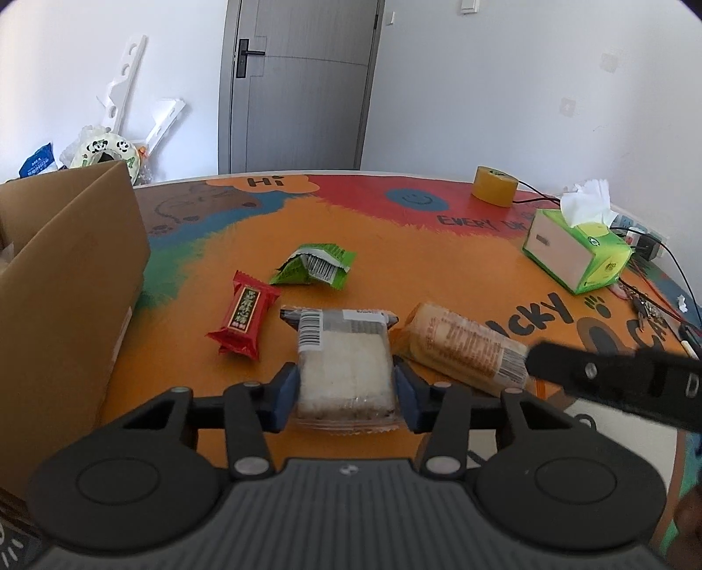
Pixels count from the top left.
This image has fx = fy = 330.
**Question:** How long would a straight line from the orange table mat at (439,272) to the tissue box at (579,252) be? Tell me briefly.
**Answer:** Close to 15.7 cm.

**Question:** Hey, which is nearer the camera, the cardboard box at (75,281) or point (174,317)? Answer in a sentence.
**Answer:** It looks like the cardboard box at (75,281) is nearer.

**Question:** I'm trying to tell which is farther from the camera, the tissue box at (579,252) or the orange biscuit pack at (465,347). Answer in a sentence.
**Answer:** I think the tissue box.

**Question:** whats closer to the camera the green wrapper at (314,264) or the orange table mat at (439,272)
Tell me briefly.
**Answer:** Closer: the green wrapper

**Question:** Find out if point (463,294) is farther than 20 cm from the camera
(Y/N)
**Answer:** Y

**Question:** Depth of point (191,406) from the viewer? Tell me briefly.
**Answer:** Estimated at 8.6 cm.

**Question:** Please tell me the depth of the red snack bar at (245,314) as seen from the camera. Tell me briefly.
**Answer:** 18.3 cm from the camera.

